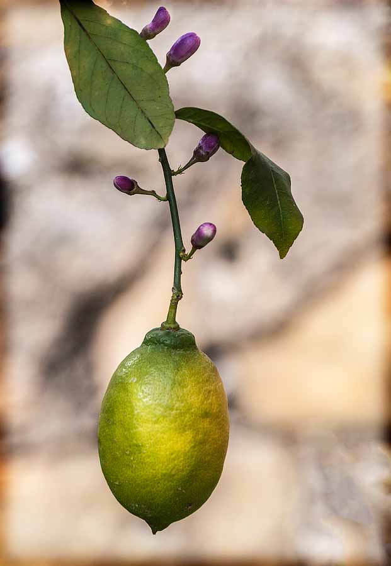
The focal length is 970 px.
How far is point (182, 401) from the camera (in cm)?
40.2
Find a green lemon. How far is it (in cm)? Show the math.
Pixel: (164, 428)
Opposite edges: (155, 532), (170, 332)
Size in pixels = sqrt((170 - 155)^2 + (532 - 332)^2) = 201 px
Real size ≈ 8.4 cm
Distance from the camera = focal length * real size / size in pixels = 970 * 8.4 / 201 = 40.5 cm
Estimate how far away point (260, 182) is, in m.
0.406
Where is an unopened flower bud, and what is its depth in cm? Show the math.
Pixel: (182, 49)
Opposite edges: (164, 70), (196, 34)
Size in pixels = sqrt((196 - 164)^2 + (70 - 34)^2) = 48 px
Real size ≈ 2.1 cm
Distance from the camera = focal length * real size / size in pixels = 970 * 2.1 / 48 = 42.4 cm
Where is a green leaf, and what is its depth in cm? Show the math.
Pixel: (255, 180)
Opposite edges: (201, 109), (296, 237)
Size in pixels = sqrt((296 - 201)^2 + (237 - 109)^2) = 159 px
Real size ≈ 6.7 cm
Distance from the camera = focal length * real size / size in pixels = 970 * 6.7 / 159 = 40.9 cm
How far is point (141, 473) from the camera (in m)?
0.401
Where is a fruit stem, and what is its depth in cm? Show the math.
Pixel: (177, 242)
Opposite edges: (163, 149), (177, 329)
Size in pixels = sqrt((177 - 163)^2 + (329 - 149)^2) = 181 px
Real size ≈ 7.3 cm
Distance from the camera = focal length * real size / size in pixels = 970 * 7.3 / 181 = 39.1 cm
